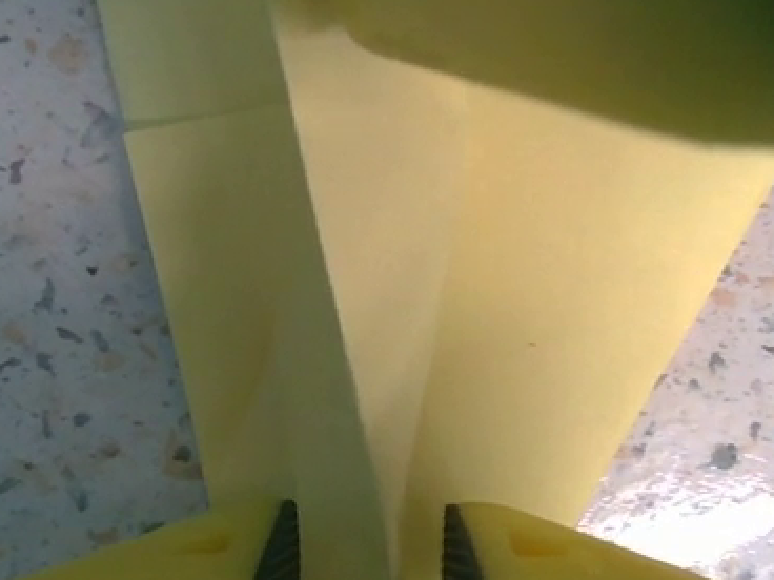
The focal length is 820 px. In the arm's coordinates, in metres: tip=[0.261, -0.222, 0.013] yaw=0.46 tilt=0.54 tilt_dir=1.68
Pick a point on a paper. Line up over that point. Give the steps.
Paper: pixel (436, 278)
Where the gripper would land: (366, 534)
Gap right in the image ≈ 0.008 m
Gap up in the image ≈ 0.030 m
Image right, in the arm's axes = (cos(yaw), sin(yaw)) = (cos(0.46), sin(0.46)) = (0.896, 0.444)
Image up, in the arm's axes = (-sin(yaw), cos(yaw)) = (-0.444, 0.896)
Move = gap right × image right + gap up × image up = 0.008 × (0.896, 0.444) + 0.030 × (-0.444, 0.896) = (-0.006, 0.030) m
Target = tip + move = (0.261, -0.222) + (-0.006, 0.030) = (0.255, -0.192) m
Length of the move = √((-0.006)² + 0.030²) = 0.031 m
Lined up before the move (within 0.02 m)? 0.031 ≥ 0.02, so no
